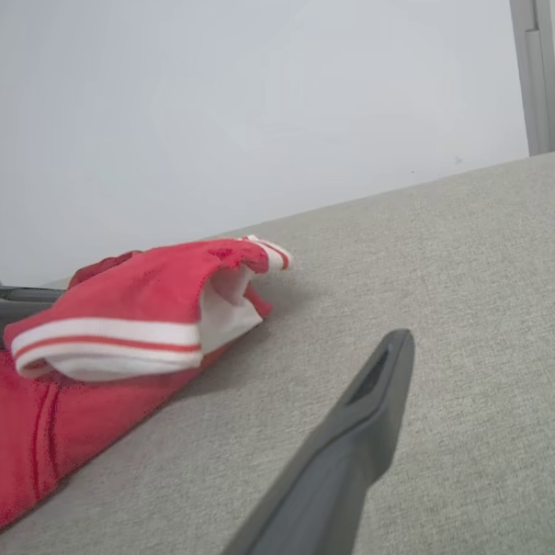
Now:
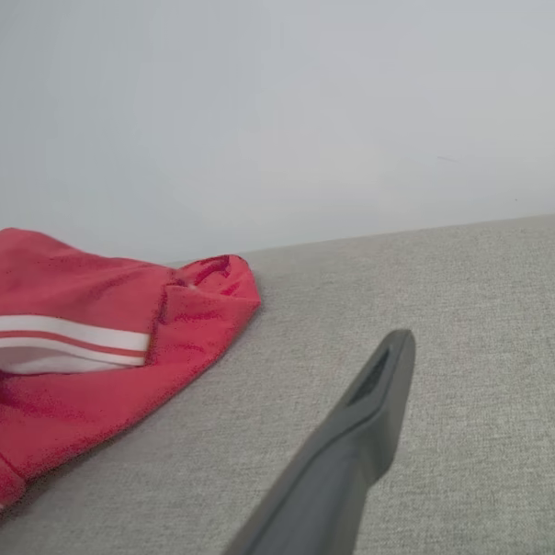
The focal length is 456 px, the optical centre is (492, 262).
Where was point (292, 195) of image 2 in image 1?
[193, 192]
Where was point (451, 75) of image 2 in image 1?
[330, 58]
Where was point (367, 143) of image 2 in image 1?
[259, 133]
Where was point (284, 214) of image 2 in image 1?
[188, 212]
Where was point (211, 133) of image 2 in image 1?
[99, 142]
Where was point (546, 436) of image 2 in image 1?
[416, 341]
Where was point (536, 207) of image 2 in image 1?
[434, 174]
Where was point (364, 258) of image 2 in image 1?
[264, 236]
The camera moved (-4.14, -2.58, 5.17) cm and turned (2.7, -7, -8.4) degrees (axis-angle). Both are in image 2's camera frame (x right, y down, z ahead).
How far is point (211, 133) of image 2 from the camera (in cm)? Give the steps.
Match in image 1: (99, 142)
Lens distortion: too large to triangulate
Estimated depth ≈ 49.4 cm
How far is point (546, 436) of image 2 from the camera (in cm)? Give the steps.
Match in image 1: (416, 341)
Lens distortion: small
Without the rotation = (416, 341) rotated by (-2.7, 7, 8.4) degrees = (460, 354)
Shift in x = 460 - 546 = -86 px
Pixels from centre = 460 - 492 = -32 px
Depth = (focal length · move right - pixels from centre · move ahead) / shift = (456 · (-4.14) - (-32) · 5.17) / (-86) = (-1887.84 - (-165.44)) / (-86) = -1722.4 / (-86) = 20.0 cm
